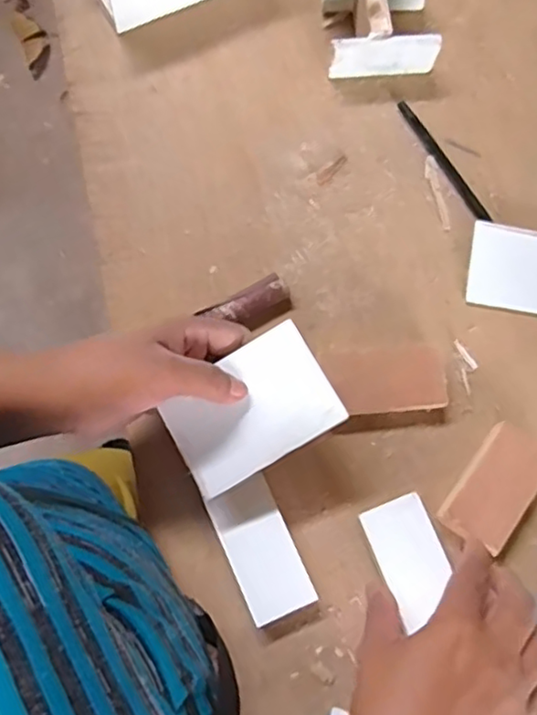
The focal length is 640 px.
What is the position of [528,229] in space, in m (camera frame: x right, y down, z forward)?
(0.202, -0.099, 0.496)

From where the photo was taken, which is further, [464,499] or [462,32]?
[462,32]

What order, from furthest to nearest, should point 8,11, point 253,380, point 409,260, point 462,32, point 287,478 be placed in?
point 8,11, point 462,32, point 409,260, point 287,478, point 253,380

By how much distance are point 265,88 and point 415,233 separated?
0.17 m

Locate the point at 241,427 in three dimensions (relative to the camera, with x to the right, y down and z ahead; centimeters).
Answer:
(-1.7, 4.4, 40.1)

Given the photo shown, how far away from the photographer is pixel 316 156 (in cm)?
51.1

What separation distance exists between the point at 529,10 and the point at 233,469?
0.47m

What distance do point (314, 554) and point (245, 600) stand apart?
0.181 ft

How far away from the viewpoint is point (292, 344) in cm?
40.0

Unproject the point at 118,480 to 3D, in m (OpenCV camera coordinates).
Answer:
(-0.168, 0.138, 0.716)

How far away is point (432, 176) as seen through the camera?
20.07 inches

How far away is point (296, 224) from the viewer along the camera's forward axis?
0.50 metres

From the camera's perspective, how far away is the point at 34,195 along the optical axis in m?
1.32

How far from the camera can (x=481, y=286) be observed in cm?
48.5

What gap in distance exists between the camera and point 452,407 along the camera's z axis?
1.527 ft

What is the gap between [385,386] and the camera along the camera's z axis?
0.45 m

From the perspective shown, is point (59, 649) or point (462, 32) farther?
point (462, 32)

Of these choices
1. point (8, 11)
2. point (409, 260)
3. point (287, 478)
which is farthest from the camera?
point (8, 11)

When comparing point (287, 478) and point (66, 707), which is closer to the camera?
point (66, 707)

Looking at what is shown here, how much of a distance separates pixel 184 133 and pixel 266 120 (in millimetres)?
67

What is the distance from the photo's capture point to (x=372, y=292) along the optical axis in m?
0.48

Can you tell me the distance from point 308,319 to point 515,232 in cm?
17.6

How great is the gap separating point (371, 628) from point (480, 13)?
50.2 cm
